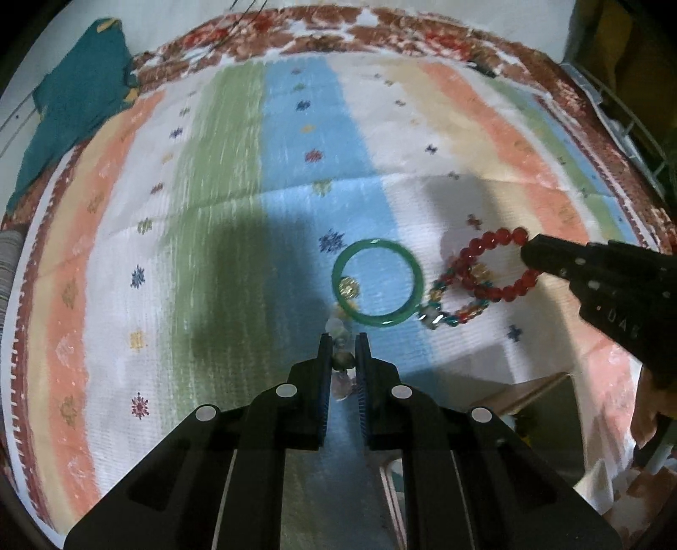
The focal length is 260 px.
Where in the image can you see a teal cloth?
(81,97)

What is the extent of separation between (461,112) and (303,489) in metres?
0.51

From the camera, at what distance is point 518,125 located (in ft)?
1.14

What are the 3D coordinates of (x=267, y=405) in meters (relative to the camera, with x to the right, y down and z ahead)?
(-0.023, 0.039, 0.071)

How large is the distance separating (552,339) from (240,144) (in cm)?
40.6

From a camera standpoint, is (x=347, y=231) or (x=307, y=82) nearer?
(x=347, y=231)

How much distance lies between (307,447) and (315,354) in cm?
11.7

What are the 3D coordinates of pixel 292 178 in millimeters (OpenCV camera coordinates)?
(-51, -102, 245)

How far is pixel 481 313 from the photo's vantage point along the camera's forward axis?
20.1cm

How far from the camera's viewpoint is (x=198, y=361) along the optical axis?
169mm

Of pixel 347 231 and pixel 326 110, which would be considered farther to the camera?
pixel 326 110

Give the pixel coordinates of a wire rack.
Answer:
(630, 126)

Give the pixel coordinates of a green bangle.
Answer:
(377, 283)

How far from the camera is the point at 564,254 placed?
0.11 metres

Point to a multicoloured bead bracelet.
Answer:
(449, 314)

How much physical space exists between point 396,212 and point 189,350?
214 millimetres

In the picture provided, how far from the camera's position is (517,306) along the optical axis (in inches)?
8.03

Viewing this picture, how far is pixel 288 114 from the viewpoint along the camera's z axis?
29.1 centimetres

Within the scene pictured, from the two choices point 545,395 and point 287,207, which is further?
point 287,207

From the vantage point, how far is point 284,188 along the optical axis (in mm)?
239

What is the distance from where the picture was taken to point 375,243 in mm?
220

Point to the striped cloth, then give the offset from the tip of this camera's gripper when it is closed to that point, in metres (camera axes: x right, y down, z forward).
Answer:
[237, 177], offset (-0.111, -0.141, 0.113)

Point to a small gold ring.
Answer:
(349, 288)
